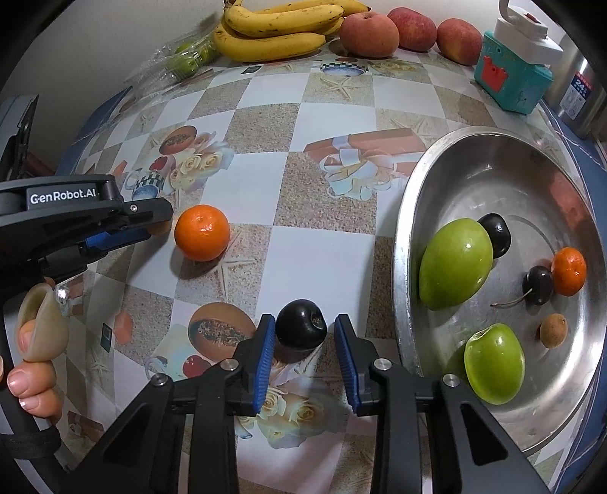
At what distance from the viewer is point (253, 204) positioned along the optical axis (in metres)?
0.158

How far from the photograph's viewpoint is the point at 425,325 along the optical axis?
0.110 meters

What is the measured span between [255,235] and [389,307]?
96 millimetres

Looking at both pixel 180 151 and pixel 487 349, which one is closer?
pixel 487 349

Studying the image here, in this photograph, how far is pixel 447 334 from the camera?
0.114 m

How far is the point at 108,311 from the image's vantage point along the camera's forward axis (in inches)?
6.30

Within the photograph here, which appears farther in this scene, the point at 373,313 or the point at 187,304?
the point at 187,304

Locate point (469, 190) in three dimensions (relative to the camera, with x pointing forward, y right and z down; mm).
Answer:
(130, 121, -51)

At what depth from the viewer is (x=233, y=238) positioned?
15.4 cm

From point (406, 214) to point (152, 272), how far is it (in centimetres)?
18.4

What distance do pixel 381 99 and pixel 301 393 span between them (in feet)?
0.788

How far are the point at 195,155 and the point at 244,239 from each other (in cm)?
10.7

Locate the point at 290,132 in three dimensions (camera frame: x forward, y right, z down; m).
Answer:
(0.168, -0.010, -0.104)

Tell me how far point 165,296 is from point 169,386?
0.110 meters

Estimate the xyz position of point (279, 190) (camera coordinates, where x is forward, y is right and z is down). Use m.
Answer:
(0.157, -0.016, -0.050)

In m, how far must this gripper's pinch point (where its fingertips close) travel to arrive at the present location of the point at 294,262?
0.038

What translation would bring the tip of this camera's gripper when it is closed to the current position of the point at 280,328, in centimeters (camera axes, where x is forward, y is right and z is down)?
(-1.4, -1.2, -0.2)

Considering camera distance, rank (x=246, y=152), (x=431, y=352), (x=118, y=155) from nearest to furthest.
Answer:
(x=431, y=352) → (x=246, y=152) → (x=118, y=155)

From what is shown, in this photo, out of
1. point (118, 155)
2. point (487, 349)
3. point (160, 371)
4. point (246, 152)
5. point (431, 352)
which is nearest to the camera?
point (487, 349)

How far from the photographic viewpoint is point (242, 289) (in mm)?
143

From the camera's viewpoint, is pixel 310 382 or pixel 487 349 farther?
pixel 310 382

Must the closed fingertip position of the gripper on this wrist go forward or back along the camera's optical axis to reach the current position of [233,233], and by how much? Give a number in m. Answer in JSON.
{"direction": "forward", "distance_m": 0.026}

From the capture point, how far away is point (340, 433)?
0.110m

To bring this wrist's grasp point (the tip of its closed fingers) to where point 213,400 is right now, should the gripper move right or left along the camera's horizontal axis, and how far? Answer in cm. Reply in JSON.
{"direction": "left", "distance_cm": 2.8}

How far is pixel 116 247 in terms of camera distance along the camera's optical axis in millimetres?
130

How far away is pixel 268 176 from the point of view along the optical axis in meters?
0.161

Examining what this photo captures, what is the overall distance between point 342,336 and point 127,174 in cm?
28.2
